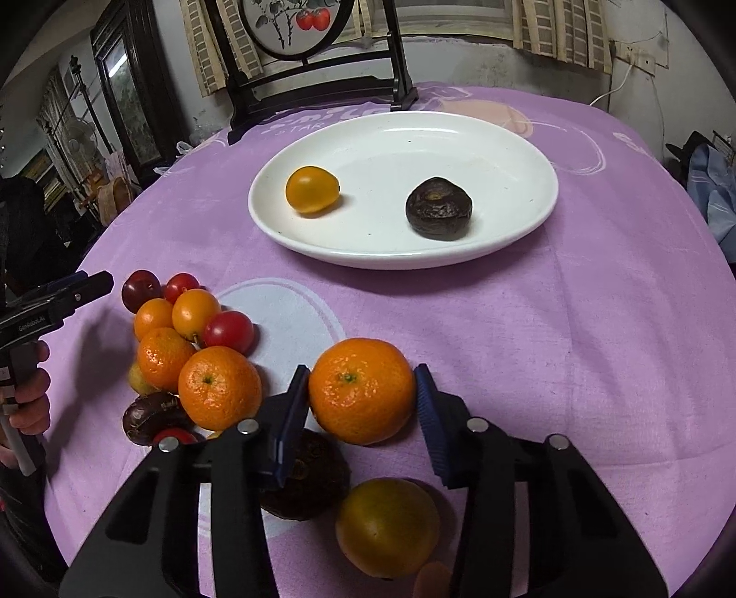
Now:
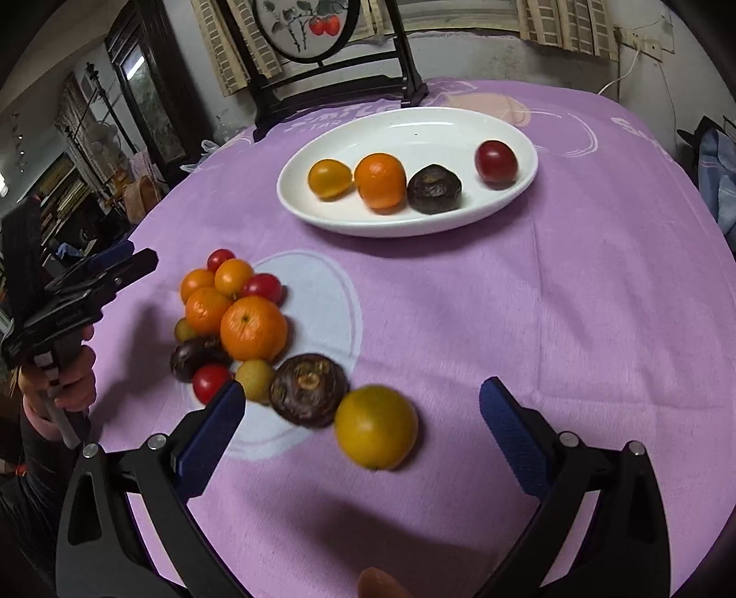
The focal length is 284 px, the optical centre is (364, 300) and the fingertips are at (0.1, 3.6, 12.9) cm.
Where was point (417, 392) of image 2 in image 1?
[433, 476]
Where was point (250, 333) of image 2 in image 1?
[214, 399]
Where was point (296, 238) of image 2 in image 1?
[271, 261]
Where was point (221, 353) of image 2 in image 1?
[182, 413]
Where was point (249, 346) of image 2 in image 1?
[214, 414]
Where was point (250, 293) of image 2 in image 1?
[213, 339]
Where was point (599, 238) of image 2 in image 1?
[623, 271]
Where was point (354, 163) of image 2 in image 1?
[341, 171]
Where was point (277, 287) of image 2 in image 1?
[247, 329]
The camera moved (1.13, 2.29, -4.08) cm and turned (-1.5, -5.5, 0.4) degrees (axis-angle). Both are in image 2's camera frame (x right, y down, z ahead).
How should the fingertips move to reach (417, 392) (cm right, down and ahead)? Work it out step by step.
Same point in image 1: (433, 476)
Lens distortion: too large to triangulate
Depth ≈ 14.1 cm
Right of the camera ≈ 2.8 cm
Down from the camera ≈ 4.8 cm
From the fingertips = (right, down, depth) - fingertips = (2.8, 4.8, 14.1) - (0.1, 3.6, 12.9) = (2.7, 1.2, 1.2) cm
Would the fingertips close on that exact spot? maybe
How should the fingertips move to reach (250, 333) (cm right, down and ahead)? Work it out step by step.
Same point in image 1: (214, 399)
Lens distortion: too large to triangulate
Depth ≈ 15.9 cm
Right of the camera ≈ -6.8 cm
Down from the camera ≈ 1.9 cm
From the fingertips = (right, down, depth) - fingertips = (-6.8, 1.9, 15.9) - (0.1, 3.6, 12.9) = (-6.9, -1.7, 3.0) cm
Would the fingertips close on that exact spot? no
